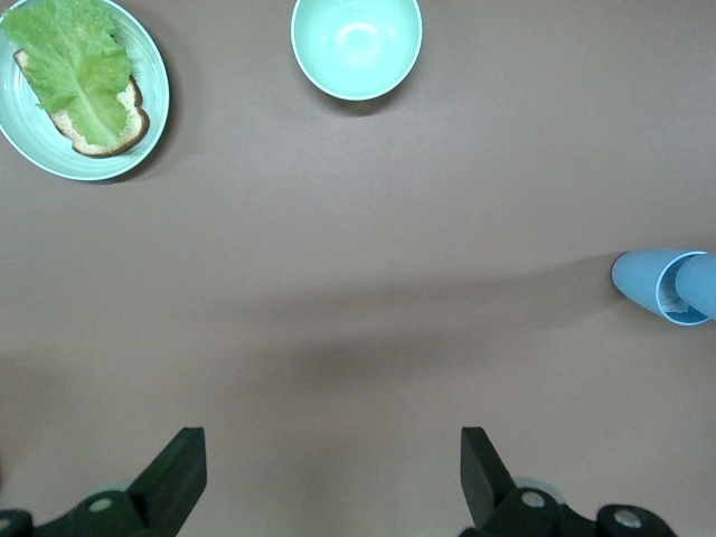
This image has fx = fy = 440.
### please estimate depth for the spot at pixel column 609, row 110
Approximately 0.503 metres

### Point to the nested cups, then give the depth in metres.
column 670, row 286, 0.447 metres

### Find the distance between the spot at pixel column 411, row 77 and the camera.
Approximately 0.493 metres

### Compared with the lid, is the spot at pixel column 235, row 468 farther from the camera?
Not in this picture

